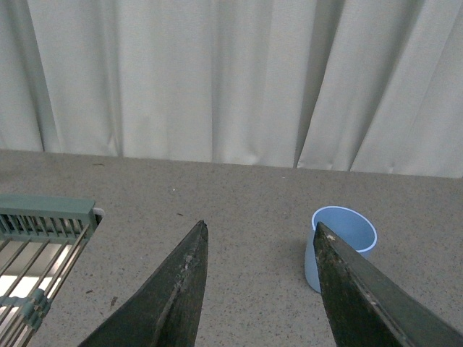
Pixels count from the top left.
Tell me how far into the scene the cup sits, measured from the camera. Report lengths in mm. Answer: Maybe 389 mm.
Is the tool tip left of the cup? Answer: Yes.
